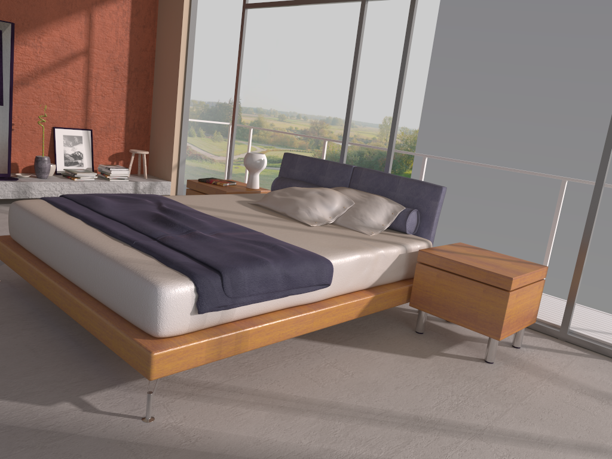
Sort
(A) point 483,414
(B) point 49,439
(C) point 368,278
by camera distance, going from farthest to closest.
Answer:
1. (C) point 368,278
2. (A) point 483,414
3. (B) point 49,439

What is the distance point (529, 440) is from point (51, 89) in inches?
235

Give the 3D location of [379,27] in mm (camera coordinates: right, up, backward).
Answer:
(3205, 8786, -23017)

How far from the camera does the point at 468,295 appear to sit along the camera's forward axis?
3.20m

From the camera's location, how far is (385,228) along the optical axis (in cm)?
376

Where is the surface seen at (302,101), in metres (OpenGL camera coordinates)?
(-0.17, 5.62, -23.35)

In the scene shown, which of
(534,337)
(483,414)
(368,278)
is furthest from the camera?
(534,337)

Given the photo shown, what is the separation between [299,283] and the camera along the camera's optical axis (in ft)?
8.93

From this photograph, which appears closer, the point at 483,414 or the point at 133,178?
the point at 483,414

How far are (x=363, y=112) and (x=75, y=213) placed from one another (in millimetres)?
21605

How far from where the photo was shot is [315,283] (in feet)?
9.20

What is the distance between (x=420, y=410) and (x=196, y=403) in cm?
107

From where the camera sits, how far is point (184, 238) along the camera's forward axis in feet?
9.24

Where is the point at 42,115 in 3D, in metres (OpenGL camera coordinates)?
(-3.02, 1.31, -6.08)

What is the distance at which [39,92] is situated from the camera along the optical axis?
5.99 m

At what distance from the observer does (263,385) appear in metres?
2.61

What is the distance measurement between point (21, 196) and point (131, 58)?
2.26m

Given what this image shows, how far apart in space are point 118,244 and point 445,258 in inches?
75.4

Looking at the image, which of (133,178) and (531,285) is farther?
(133,178)

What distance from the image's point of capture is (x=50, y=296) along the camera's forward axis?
2.82m

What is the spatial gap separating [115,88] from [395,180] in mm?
4200

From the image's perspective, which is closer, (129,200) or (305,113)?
(129,200)

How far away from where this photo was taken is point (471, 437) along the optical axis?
7.84 feet
